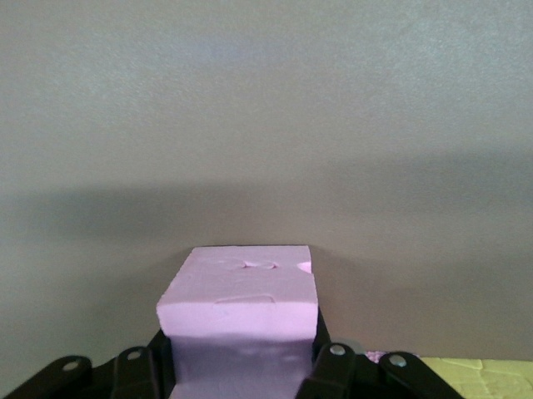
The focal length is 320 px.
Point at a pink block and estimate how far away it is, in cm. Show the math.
Location: (237, 311)
Edge pixels: (160, 322), (316, 322)
Apparent span = 316 − 160 = 156 px
Actual span ≈ 5.9 cm
Depth = focal length × actual span / apparent span = 320 × 5.9 / 156 = 12.1 cm
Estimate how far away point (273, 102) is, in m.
0.160
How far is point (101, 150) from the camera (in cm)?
17.4
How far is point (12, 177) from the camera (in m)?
0.183
